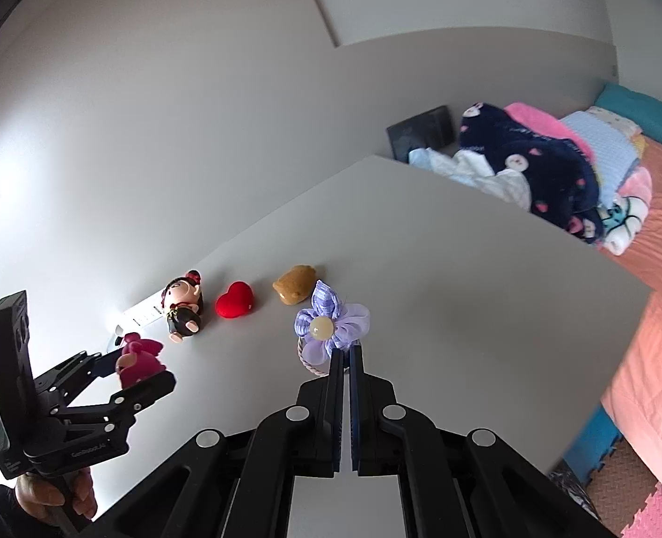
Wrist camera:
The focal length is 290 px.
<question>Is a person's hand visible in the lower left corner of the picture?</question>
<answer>Yes, part of a hand can be seen there.</answer>
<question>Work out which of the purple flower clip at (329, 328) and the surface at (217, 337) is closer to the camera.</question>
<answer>The closer one is the purple flower clip at (329, 328).</answer>
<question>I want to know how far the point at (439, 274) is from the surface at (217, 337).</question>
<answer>roughly 25.2 cm</answer>
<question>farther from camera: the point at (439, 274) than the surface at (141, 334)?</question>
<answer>No.</answer>
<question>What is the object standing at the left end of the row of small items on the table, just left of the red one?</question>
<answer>a small doll figurine</answer>
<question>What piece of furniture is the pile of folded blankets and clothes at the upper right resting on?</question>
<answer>a bed</answer>
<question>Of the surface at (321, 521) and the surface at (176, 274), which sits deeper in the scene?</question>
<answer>The more distant is the surface at (176, 274).</answer>
